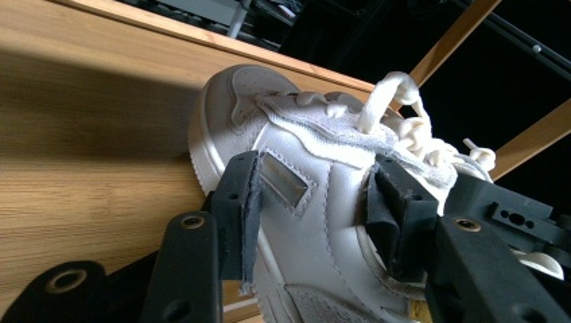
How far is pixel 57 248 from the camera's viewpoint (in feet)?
0.33

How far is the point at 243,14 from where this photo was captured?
5.146ft

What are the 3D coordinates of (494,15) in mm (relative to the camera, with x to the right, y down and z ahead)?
(688, -482, 953)

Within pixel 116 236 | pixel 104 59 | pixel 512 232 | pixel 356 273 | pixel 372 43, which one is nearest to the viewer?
pixel 356 273

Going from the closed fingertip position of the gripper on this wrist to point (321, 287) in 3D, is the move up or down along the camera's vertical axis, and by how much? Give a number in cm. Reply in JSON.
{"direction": "down", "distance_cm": 2.9}

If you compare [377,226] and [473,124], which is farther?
[473,124]

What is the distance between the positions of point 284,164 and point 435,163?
84 mm

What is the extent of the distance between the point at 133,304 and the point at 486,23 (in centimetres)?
124.9

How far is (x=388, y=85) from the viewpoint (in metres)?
0.09

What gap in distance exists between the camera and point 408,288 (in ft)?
0.26

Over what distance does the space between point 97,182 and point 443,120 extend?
1182 mm

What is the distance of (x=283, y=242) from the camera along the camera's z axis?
0.09m

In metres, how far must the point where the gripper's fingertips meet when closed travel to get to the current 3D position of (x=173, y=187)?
0.07

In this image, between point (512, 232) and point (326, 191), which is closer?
point (326, 191)

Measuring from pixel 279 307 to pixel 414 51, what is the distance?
4.405 feet

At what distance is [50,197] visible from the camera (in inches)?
4.34

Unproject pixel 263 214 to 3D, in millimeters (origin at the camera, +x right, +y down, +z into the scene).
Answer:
(-7, 18, 98)

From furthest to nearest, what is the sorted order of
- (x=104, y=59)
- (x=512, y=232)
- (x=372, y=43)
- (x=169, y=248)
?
(x=372, y=43)
(x=104, y=59)
(x=512, y=232)
(x=169, y=248)

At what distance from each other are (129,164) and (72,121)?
0.111ft

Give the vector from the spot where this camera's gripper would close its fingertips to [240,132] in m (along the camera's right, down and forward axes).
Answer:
(-0.028, -0.019, 0.005)

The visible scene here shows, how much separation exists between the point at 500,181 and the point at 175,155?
1128 mm

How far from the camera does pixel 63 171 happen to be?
11.9cm

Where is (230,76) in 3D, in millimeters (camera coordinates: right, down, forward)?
(-28, -44, 149)

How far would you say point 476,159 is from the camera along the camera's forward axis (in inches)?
6.33

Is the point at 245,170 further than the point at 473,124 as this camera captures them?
No

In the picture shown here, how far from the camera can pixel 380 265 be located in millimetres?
81

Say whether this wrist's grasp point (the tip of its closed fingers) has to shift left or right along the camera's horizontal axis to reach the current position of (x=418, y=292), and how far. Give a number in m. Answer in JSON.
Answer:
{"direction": "right", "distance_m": 0.026}
